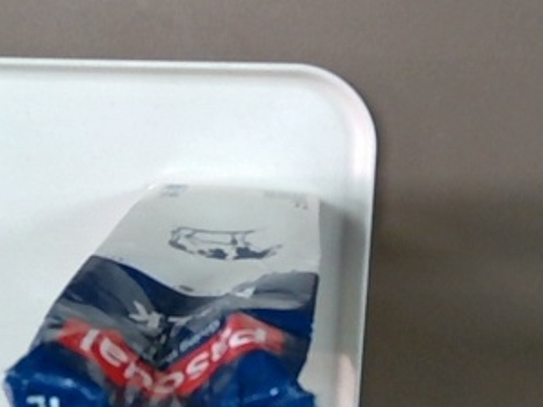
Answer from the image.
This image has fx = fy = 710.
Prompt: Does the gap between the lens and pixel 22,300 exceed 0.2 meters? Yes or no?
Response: yes

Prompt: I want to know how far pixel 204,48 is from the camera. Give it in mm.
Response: I'd say 299 millimeters.

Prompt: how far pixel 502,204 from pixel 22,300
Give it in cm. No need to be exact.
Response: Looks like 22 centimeters.

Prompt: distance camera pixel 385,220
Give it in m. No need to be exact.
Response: Estimated at 0.31 meters.

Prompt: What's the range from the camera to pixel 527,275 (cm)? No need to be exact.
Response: Roughly 31 centimeters.

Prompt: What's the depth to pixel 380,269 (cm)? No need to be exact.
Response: Close to 31 centimeters.

